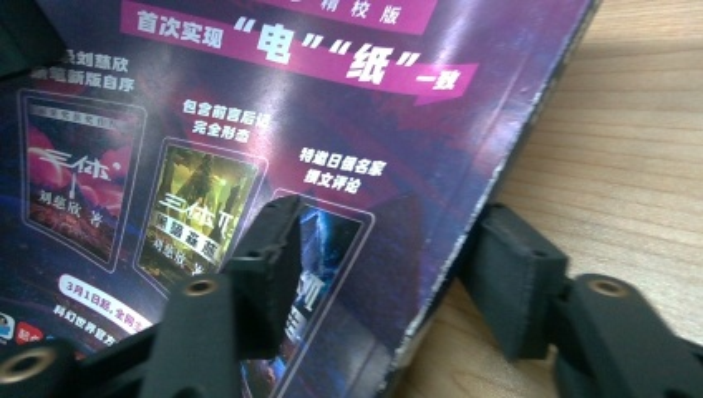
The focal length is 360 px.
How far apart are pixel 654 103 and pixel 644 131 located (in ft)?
0.036

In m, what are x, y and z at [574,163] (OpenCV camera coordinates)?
(0.076, -0.012, 0.122)

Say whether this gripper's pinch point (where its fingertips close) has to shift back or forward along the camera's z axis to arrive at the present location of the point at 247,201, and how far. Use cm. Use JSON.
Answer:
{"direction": "forward", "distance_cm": 2.6}

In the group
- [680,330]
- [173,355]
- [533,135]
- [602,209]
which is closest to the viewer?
[173,355]

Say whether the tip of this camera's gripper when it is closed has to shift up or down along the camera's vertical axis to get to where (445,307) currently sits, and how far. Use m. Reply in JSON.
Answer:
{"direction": "down", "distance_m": 0.031}

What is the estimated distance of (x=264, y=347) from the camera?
0.257 feet

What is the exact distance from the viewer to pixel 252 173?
0.454ft

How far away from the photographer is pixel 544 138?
0.132 m

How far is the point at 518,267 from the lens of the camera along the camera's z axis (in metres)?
0.070

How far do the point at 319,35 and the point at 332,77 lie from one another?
0.017 metres

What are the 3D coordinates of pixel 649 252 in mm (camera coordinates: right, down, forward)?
(81, 15, 98)

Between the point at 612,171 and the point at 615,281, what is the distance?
0.208ft

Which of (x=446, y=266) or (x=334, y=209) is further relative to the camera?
(x=334, y=209)

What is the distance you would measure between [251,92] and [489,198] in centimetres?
10.1

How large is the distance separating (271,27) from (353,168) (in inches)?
2.57

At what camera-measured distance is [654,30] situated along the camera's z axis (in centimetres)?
12.9

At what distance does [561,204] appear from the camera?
0.387 feet

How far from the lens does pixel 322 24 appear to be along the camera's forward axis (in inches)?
5.43

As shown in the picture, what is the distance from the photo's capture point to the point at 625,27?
0.136 meters

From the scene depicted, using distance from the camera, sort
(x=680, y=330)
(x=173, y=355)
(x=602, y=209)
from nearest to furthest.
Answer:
(x=173, y=355)
(x=680, y=330)
(x=602, y=209)

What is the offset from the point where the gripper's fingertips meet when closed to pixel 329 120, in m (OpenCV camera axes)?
(-0.017, -0.036, 0.023)

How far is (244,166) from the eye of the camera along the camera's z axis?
139 millimetres

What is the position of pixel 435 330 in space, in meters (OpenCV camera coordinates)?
(0.029, 0.045, 0.122)

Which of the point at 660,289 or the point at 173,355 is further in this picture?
the point at 660,289

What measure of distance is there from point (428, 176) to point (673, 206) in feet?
0.230

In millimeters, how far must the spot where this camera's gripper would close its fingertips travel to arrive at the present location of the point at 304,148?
43

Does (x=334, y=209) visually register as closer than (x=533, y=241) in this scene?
No
